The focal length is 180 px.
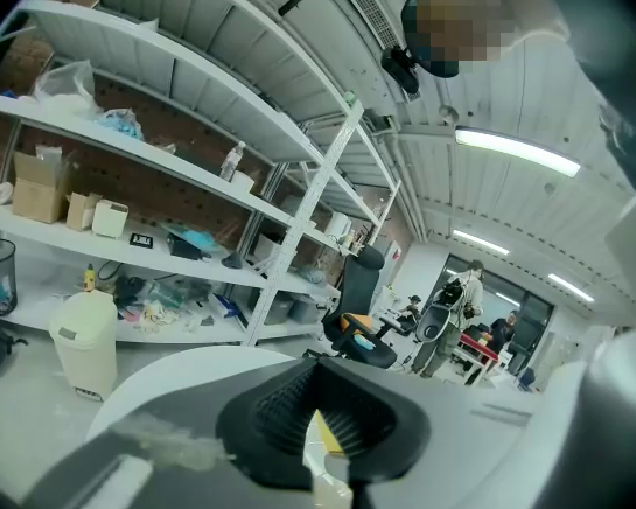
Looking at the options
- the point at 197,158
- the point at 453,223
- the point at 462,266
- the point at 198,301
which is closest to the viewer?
the point at 197,158

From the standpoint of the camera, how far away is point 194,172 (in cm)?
58.6

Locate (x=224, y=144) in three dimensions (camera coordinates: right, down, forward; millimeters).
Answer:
(-682, -836, 1109)

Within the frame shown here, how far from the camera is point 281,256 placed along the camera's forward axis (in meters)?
1.048

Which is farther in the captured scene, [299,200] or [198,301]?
[299,200]

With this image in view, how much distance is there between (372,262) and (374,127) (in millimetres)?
1738

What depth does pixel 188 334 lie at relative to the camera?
0.779 m

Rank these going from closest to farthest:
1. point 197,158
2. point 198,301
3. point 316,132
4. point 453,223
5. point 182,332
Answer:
point 197,158 < point 182,332 < point 198,301 < point 316,132 < point 453,223

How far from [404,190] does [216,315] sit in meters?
3.065

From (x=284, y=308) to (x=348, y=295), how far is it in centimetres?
51.3

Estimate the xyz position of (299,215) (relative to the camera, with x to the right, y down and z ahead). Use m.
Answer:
(-0.109, -0.234, 1.034)

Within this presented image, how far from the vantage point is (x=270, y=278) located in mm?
1044

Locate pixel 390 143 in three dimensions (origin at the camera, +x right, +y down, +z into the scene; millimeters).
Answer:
(889, -1374, 1913)

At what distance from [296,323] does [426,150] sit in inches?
107.62

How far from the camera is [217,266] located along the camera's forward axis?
2.845 feet

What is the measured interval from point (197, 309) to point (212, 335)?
0.254 meters

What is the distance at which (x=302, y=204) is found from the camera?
102.9cm

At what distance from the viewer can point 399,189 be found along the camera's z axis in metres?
2.752

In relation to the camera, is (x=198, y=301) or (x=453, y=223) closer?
(x=198, y=301)

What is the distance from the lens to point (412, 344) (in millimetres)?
3002

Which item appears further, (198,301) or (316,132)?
(316,132)

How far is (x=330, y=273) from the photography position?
2.558 m

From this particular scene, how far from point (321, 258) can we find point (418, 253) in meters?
3.534
